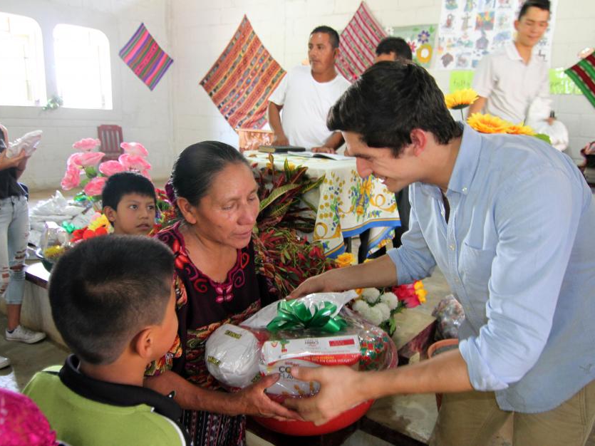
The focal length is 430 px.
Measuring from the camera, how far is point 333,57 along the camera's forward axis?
356 cm

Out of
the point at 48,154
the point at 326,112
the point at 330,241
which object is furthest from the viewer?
the point at 48,154

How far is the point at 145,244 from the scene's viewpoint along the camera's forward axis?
90 centimetres

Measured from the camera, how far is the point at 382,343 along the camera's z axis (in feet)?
4.19

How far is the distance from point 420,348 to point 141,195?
167cm

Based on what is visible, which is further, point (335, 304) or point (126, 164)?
point (126, 164)

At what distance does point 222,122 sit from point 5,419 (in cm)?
782

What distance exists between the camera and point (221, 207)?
49.3 inches

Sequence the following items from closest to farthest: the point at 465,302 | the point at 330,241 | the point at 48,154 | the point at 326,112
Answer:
the point at 465,302 → the point at 330,241 → the point at 326,112 → the point at 48,154

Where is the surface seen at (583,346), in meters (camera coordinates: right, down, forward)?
(0.69, 0.30, 1.04)

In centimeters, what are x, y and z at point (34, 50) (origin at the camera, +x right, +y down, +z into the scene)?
(-425, -279, 708)

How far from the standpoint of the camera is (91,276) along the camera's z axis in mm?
807

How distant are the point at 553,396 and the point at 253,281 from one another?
90 centimetres

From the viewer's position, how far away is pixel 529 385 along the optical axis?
1078mm

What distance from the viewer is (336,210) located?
8.35ft

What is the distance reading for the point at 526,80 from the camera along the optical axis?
3338mm

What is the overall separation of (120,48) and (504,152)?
8479 millimetres

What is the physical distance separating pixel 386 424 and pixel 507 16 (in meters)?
5.04

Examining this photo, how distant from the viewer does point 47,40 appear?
23.1 feet

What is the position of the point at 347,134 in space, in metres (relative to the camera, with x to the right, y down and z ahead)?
(0.12, -0.21, 1.05)

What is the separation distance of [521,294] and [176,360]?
34.0 inches
